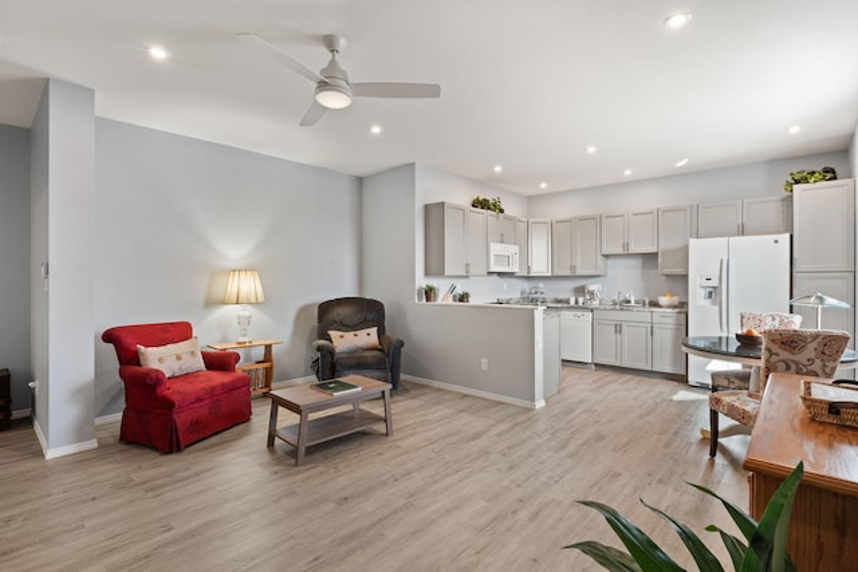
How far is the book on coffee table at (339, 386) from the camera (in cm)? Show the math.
Edge pixels: (311, 387), (361, 387)
Actual span ≈ 39.6 cm
Span in pixels = 361 − 311 = 50 px
Focal length ≈ 420 px
Depth = focal length × actual span ÷ span in pixels = 420 × 39.6 ÷ 50 = 332.6 cm
